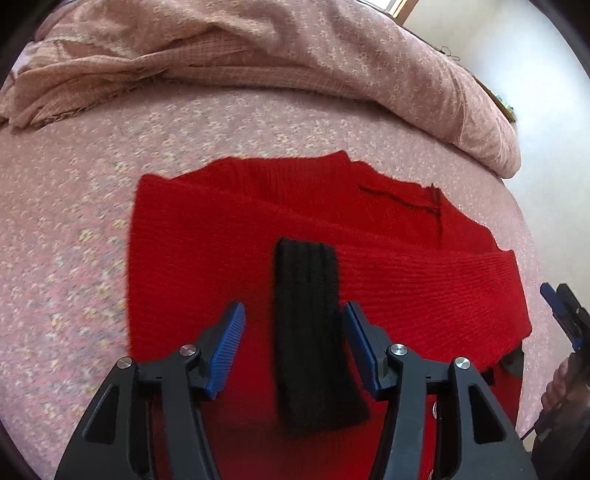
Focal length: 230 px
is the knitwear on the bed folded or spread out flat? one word Folded
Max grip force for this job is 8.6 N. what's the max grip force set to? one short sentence The max grip force is 8.6 N.
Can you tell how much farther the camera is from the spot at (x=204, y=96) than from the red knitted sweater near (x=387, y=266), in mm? ~54mm
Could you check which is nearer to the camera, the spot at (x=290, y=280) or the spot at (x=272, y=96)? The spot at (x=290, y=280)
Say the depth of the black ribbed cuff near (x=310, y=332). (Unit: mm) ~111mm
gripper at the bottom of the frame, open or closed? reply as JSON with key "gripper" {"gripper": "open"}
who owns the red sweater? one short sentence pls I can't tell who owns it from the photo.
